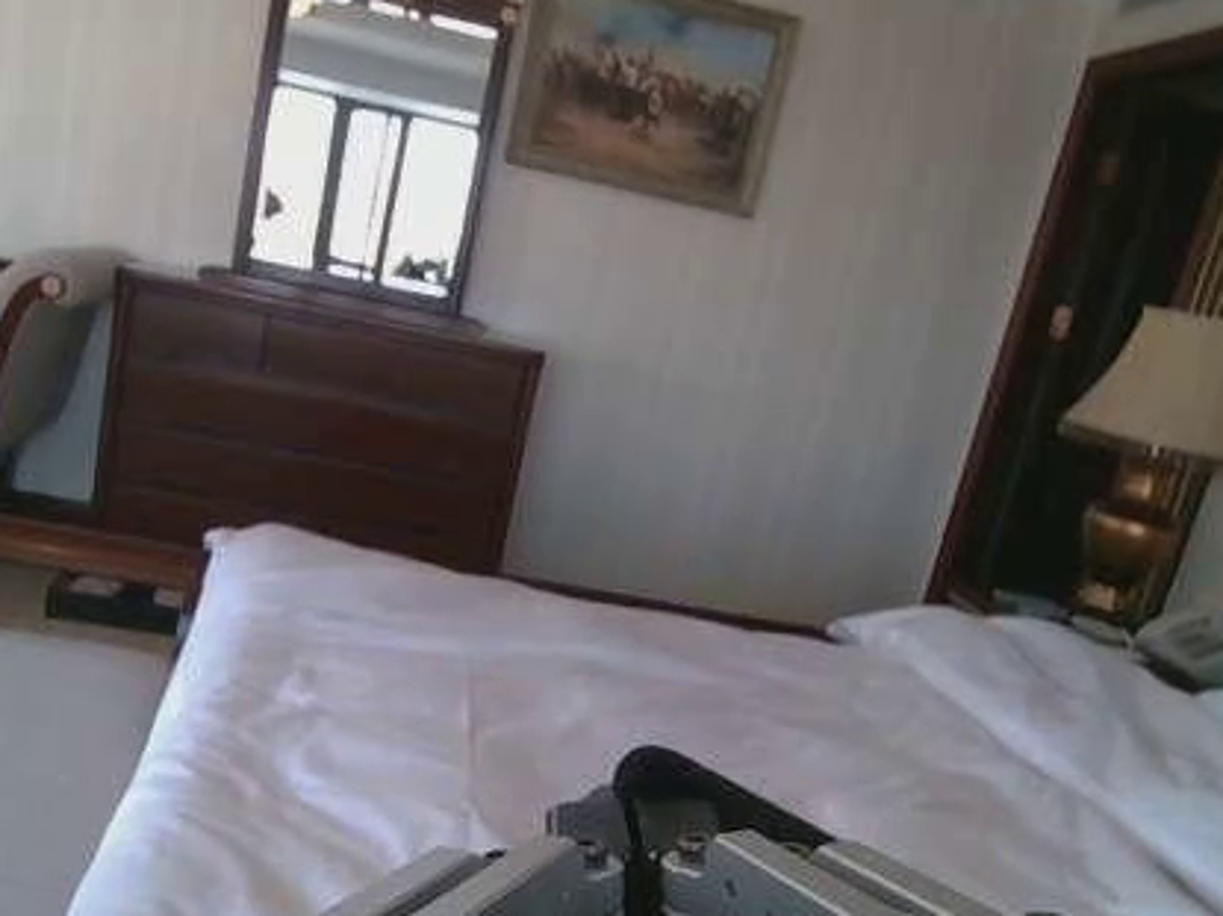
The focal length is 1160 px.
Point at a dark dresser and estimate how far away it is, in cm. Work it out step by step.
Pixel: (322, 437)
Endpoints: (108, 400), (524, 450)
Span in the image = sqrt((524 - 108)^2 + (450 - 400)^2) = 419 px
Physical span: about 113.3 cm
Distance from the camera = focal length * physical span / span in the image = 1160 * 113.3 / 419 = 313.7 cm
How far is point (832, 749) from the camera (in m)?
1.412
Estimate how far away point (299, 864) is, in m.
0.960
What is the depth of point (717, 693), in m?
1.554
